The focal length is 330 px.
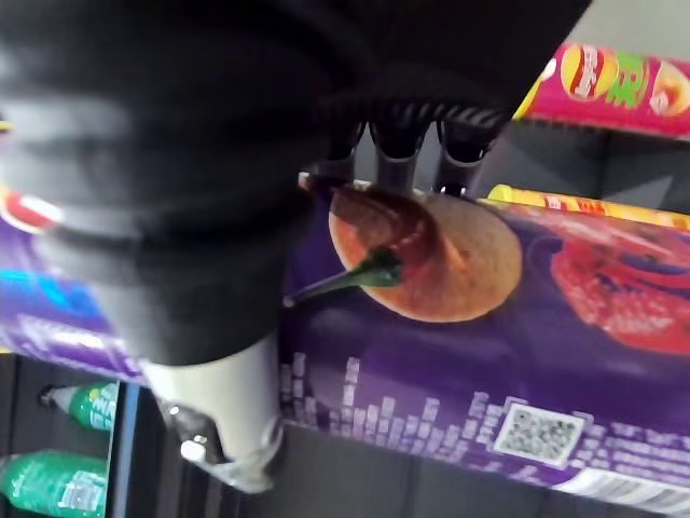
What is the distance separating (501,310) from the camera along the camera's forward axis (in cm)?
8.6

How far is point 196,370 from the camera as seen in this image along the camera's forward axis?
0.063 metres

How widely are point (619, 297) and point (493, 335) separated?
0.116 feet

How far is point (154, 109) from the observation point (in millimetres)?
37

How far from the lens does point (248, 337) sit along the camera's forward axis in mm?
64

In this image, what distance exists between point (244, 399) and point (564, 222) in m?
0.103

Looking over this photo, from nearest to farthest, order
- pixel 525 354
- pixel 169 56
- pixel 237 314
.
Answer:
pixel 169 56 → pixel 237 314 → pixel 525 354

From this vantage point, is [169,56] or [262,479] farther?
[262,479]

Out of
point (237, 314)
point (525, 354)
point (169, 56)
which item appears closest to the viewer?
point (169, 56)

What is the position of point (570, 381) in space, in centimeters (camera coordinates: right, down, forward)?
(5.7, 2.7, 7.9)

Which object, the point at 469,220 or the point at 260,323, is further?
the point at 469,220

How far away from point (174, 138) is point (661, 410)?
0.377 feet

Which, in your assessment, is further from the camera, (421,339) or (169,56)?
(421,339)

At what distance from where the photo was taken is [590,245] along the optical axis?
3.68 inches

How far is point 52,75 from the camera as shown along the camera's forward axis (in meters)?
0.034

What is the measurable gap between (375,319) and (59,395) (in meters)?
0.526

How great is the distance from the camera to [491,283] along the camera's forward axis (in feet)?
0.290

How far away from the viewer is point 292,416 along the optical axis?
3.72 inches

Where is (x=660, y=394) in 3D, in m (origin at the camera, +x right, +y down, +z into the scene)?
(0.077, 0.029, 0.076)

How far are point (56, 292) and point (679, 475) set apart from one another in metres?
0.173

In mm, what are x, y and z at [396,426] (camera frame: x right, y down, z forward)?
(16, 42, 88)

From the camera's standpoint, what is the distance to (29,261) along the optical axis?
0.299ft

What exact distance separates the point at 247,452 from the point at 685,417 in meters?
0.105
